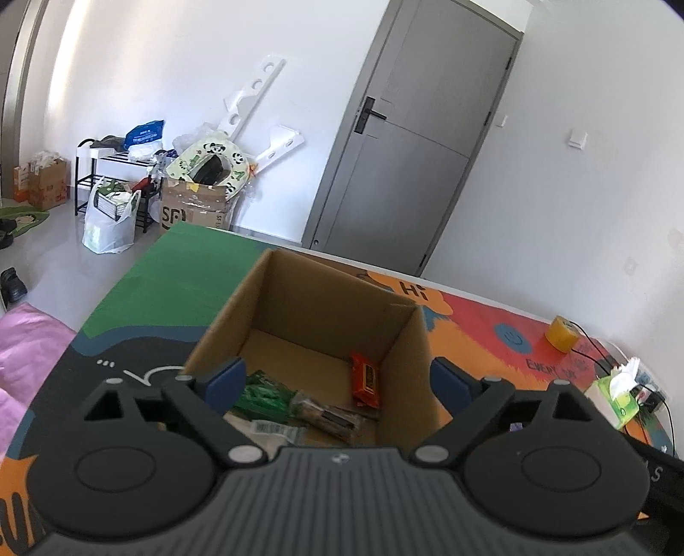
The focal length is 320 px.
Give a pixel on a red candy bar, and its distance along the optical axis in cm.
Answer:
(366, 379), 29.4 cm

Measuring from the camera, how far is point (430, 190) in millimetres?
1924

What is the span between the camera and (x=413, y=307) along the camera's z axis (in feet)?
0.977

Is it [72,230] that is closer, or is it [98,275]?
[98,275]

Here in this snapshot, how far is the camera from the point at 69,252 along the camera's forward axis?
128.6 cm

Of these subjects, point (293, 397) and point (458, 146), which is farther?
point (458, 146)

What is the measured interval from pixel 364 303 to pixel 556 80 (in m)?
1.710

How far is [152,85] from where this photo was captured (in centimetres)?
139.1

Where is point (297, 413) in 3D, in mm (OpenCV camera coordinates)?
(-35, 106, 250)

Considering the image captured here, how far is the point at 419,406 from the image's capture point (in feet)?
0.692

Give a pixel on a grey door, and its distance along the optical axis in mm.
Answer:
[410, 171], 1847 mm

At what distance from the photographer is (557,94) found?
1084 mm

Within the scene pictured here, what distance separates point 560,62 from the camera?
3.383ft

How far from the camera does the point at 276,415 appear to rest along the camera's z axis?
216mm

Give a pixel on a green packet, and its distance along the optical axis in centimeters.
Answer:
[260,395], 22.2 centimeters

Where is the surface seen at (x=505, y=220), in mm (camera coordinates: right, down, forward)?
(837, -331, 1431)

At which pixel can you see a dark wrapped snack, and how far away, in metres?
[329,416], 0.248 metres

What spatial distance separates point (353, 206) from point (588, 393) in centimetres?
173.1

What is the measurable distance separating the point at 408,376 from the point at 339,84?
1.767 m

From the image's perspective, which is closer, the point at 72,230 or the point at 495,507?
the point at 495,507

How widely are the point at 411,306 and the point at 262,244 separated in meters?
0.305

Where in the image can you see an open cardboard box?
(239,308)
